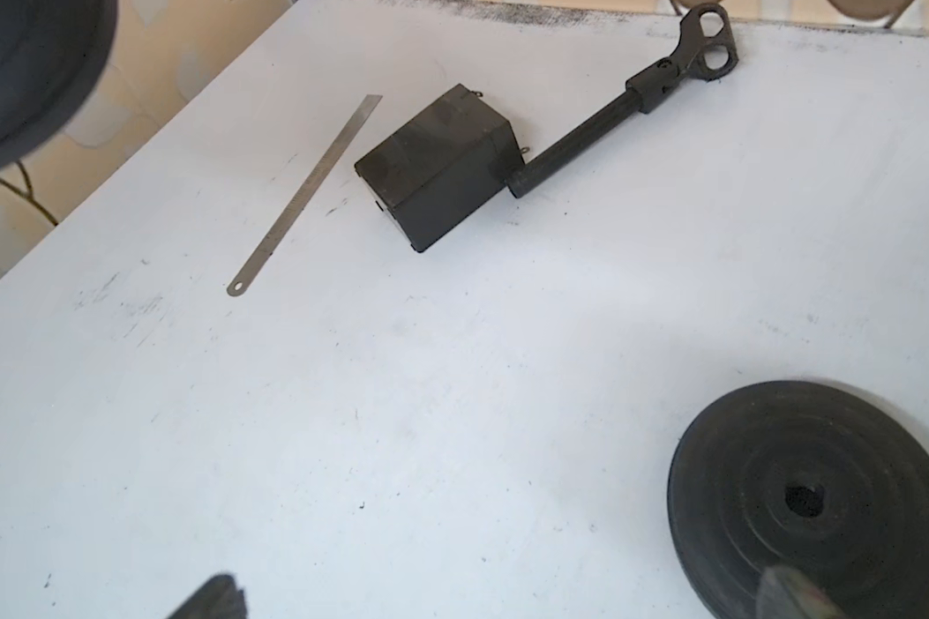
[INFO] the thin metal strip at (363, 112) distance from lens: 55.4 centimetres
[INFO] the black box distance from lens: 40.2 centimetres
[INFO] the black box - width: 9.9 centimetres
